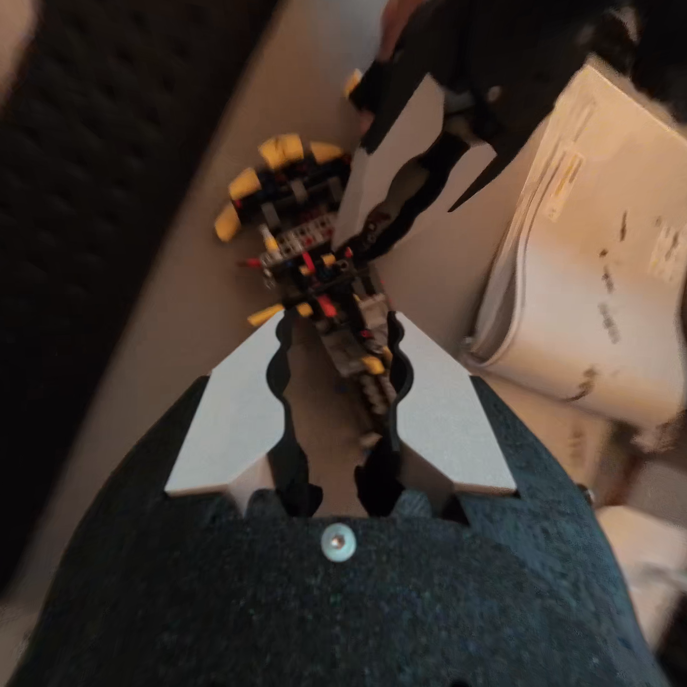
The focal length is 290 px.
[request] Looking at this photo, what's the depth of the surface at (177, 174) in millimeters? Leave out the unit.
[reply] 189
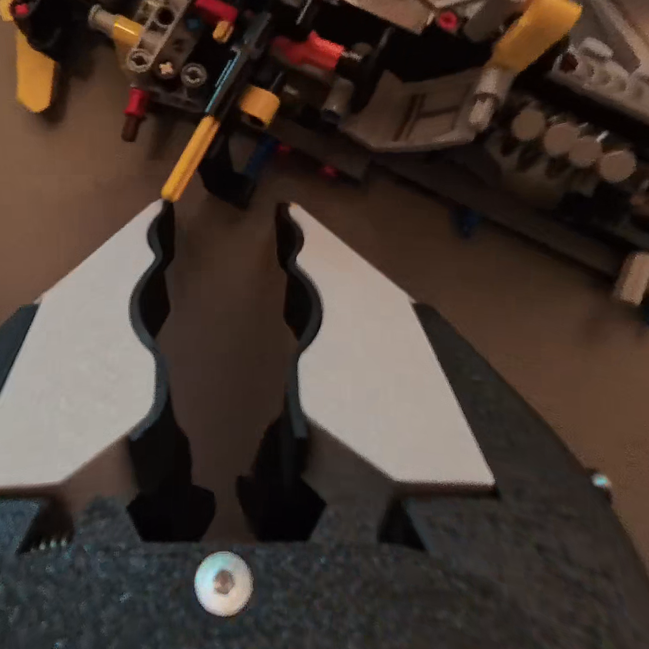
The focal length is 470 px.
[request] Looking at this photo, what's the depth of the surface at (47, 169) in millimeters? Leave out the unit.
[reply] 136
